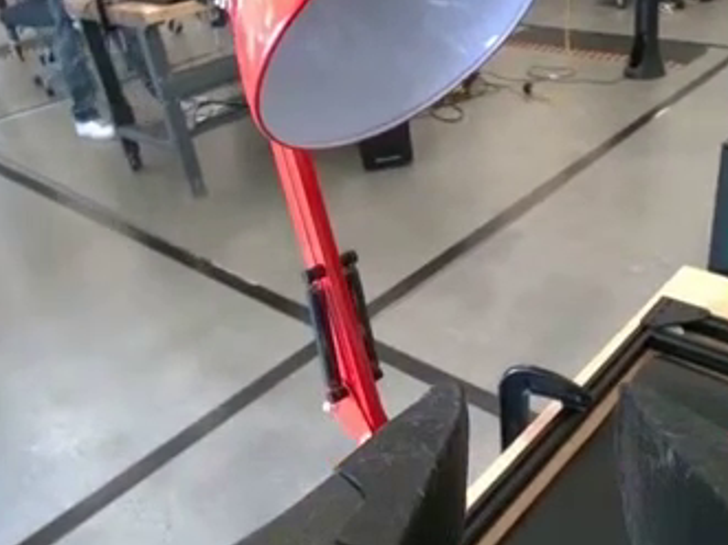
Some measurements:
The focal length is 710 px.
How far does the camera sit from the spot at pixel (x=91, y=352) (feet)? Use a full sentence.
The spot at pixel (x=91, y=352) lies at roughly 8.5ft from the camera.
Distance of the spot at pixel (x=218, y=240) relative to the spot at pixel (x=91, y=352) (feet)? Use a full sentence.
The vector from the spot at pixel (x=91, y=352) to the spot at pixel (x=218, y=240) has a length of 2.6ft.
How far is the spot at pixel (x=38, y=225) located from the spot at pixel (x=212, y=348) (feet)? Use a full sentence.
In the real scene, the spot at pixel (x=38, y=225) and the spot at pixel (x=212, y=348) are separated by 5.1ft, point to point.
